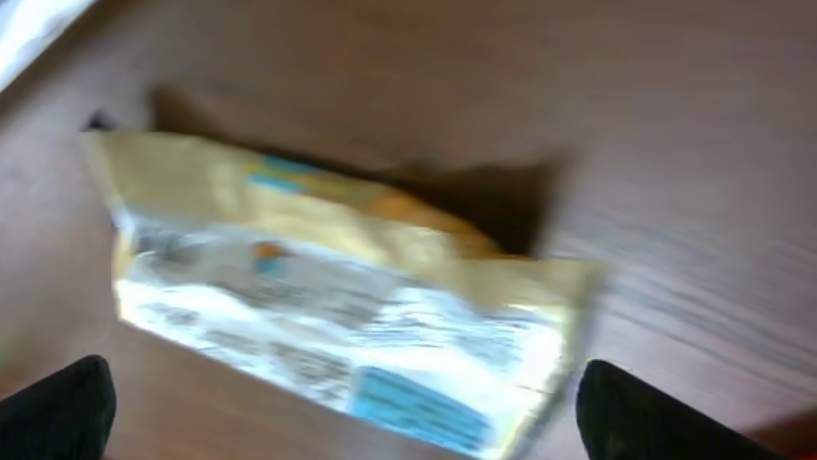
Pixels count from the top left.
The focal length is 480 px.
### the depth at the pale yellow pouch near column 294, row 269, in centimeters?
19.1

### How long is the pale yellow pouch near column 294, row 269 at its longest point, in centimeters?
18.8

